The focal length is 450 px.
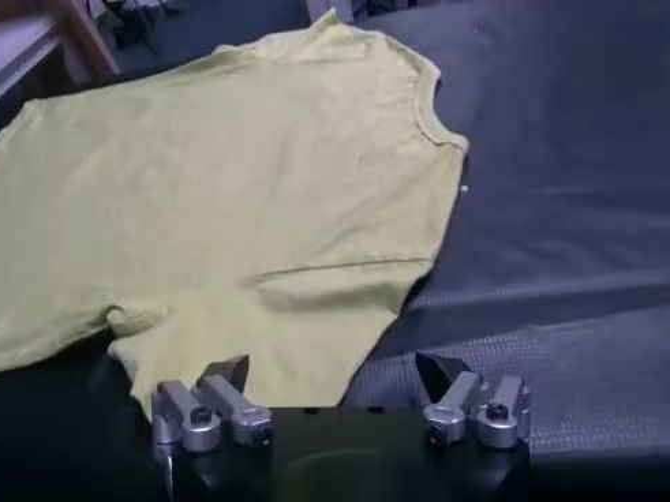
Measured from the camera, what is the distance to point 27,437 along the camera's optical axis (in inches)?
10.58

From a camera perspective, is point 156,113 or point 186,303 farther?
point 156,113

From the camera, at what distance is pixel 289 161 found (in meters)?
0.423

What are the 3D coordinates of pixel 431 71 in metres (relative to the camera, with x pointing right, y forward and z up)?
(0.102, 0.483, 0.189)

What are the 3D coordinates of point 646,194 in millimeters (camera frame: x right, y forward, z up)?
(211, 316, 38)

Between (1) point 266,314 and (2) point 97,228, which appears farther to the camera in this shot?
(2) point 97,228

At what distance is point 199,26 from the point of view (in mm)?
3553

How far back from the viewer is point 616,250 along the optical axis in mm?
289

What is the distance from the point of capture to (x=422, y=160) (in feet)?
1.260

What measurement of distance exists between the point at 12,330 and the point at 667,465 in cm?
41.5

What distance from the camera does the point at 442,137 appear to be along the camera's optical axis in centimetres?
40.2

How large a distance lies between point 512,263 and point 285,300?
14.9cm

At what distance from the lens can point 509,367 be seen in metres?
0.246

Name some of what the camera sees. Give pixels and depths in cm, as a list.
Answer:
- shirt (214, 205): 39.6 cm

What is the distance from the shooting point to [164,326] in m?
0.295

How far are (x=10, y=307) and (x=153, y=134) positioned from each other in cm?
25.2

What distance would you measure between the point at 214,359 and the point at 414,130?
0.271 metres

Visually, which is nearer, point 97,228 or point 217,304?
point 217,304
